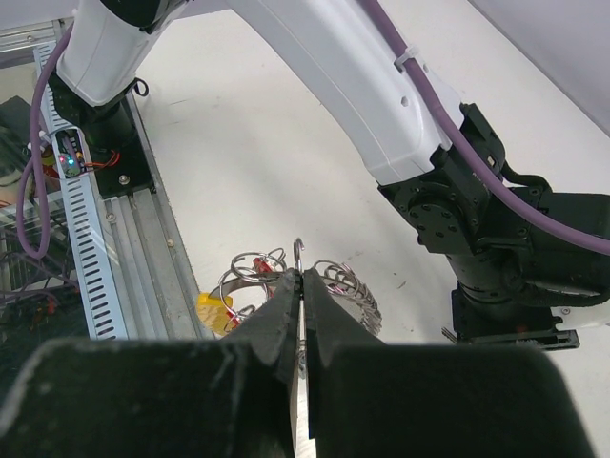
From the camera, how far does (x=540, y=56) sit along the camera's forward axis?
2.287 ft

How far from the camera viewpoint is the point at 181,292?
1.458ft

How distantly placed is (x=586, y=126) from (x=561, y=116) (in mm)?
43

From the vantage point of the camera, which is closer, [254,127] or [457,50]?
[254,127]

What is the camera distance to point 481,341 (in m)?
0.348

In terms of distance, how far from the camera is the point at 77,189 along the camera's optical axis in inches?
19.68

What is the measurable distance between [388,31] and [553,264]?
18.4cm

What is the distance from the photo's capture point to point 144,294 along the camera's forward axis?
1.436ft

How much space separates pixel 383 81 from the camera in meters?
0.208

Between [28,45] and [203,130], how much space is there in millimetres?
355

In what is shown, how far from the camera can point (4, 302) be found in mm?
424

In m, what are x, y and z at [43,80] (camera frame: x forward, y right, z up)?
(0.408, -0.293, 0.168)

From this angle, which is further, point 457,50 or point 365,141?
point 457,50

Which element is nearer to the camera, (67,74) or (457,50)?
(67,74)

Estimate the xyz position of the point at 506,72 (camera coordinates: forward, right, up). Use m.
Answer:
(0.672, 0.366, 0.292)

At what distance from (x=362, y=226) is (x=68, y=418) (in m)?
0.481

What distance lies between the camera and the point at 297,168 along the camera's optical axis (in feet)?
1.764

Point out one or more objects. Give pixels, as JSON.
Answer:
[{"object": "silvery ribbed metal keyring", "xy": [348, 287]}, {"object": "yellow oval tag", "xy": [214, 307]}]
